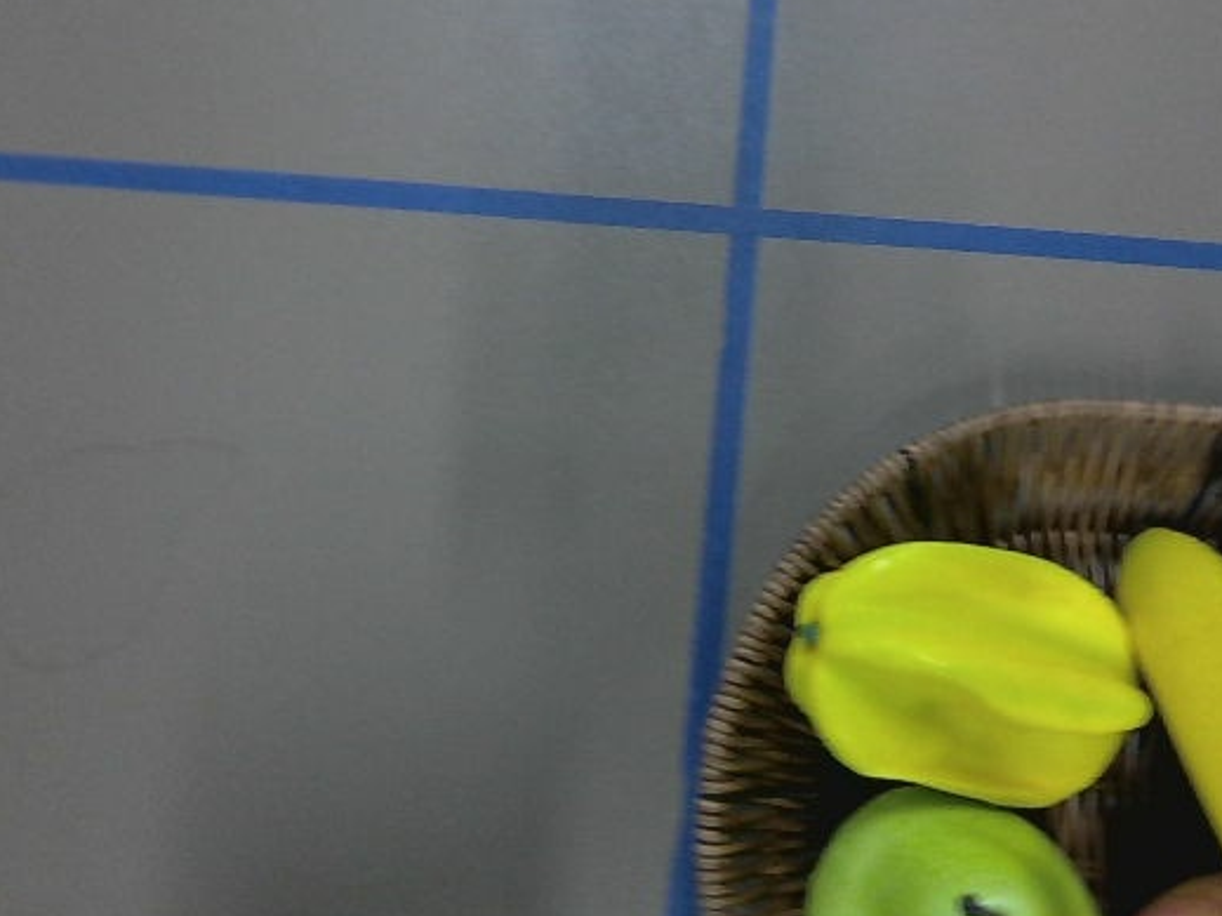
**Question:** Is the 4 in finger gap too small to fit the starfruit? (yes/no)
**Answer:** No.

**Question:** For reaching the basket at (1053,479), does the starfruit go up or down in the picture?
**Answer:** Up.

